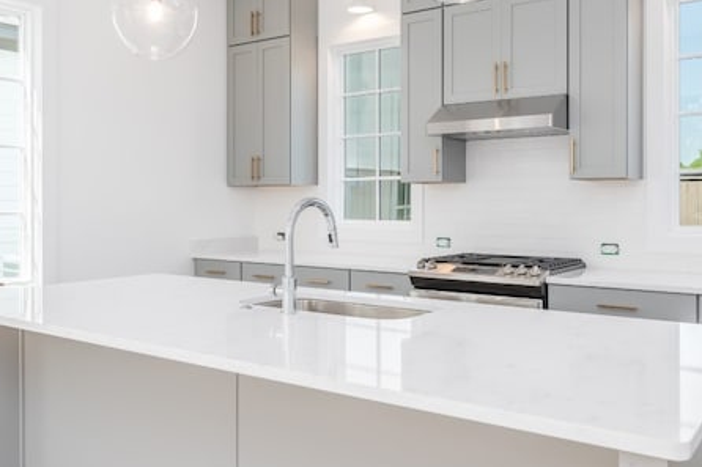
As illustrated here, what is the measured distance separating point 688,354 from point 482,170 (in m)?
2.78

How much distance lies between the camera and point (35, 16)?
413 centimetres

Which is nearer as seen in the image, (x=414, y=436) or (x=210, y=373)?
(x=414, y=436)

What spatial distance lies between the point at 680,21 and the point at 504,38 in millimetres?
938

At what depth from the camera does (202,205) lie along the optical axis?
205 inches

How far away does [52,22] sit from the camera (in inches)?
165

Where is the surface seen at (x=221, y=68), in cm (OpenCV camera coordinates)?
(-98, -125, 531)

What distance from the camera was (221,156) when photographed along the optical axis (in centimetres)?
536

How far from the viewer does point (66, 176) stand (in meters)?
4.30

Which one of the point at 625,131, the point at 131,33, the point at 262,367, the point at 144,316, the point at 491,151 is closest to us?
the point at 262,367

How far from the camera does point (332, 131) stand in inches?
204

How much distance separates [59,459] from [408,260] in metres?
2.47

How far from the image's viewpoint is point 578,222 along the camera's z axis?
13.1 feet

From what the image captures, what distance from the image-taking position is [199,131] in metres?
5.18

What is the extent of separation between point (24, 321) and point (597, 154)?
9.17ft

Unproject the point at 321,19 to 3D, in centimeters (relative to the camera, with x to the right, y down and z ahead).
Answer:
(-21, -158, 513)

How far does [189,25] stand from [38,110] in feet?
5.62

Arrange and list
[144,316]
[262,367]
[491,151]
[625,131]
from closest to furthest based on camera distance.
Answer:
[262,367] < [144,316] < [625,131] < [491,151]

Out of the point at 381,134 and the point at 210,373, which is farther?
the point at 381,134

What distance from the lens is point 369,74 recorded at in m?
5.02

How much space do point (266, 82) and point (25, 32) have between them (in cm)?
159

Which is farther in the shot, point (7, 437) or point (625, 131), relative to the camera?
point (625, 131)

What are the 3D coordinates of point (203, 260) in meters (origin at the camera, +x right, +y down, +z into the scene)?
(-1.05, 0.19, 5.08)
